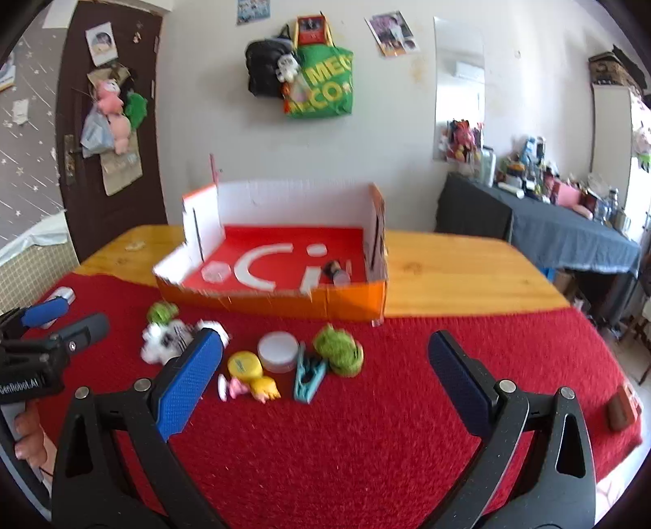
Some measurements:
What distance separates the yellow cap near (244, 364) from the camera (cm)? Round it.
20 centimeters
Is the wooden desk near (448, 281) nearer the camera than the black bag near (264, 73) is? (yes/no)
yes
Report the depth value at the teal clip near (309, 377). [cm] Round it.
19 centimeters
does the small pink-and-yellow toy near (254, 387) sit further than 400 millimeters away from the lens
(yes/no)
no
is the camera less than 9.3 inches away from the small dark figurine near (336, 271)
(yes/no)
no
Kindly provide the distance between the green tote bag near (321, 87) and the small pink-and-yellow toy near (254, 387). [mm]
1182 millimeters
